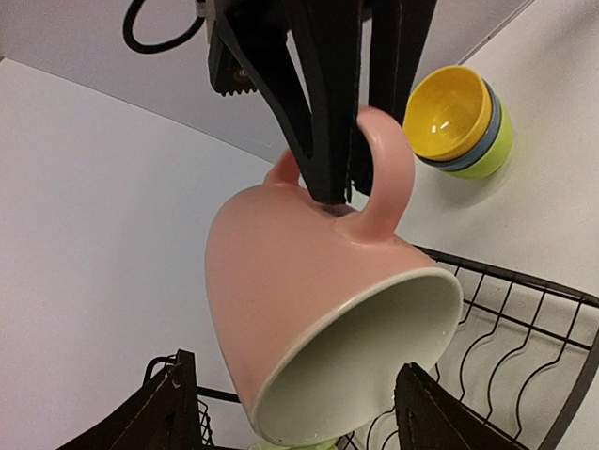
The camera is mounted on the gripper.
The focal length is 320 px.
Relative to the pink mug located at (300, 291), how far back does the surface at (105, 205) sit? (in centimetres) 45.7
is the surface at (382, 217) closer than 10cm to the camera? yes
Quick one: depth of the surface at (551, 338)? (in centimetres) 19.5
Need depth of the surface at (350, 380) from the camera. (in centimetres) 11.5
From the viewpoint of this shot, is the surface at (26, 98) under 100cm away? yes
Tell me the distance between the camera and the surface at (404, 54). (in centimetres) 8.2
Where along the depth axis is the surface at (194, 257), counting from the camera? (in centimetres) 57.9
